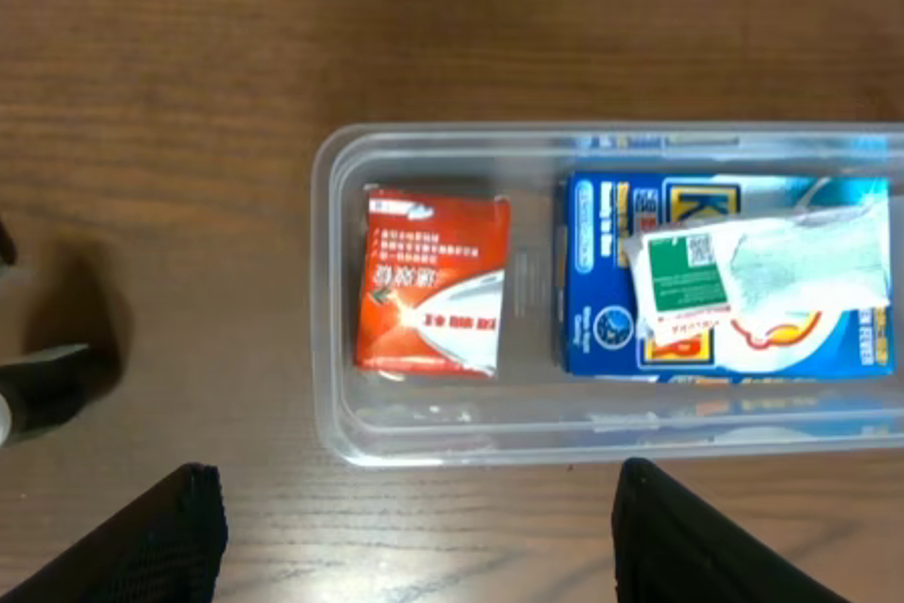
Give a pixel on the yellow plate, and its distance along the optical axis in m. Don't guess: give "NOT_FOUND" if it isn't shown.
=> NOT_FOUND
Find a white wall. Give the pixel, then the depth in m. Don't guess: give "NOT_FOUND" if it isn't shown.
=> NOT_FOUND
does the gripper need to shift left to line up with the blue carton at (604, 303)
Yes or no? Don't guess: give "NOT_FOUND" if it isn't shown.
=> no
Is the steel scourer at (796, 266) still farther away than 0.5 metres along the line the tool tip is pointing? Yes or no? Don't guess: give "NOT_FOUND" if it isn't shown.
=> NOT_FOUND
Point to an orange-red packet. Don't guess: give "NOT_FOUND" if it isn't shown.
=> (434, 279)
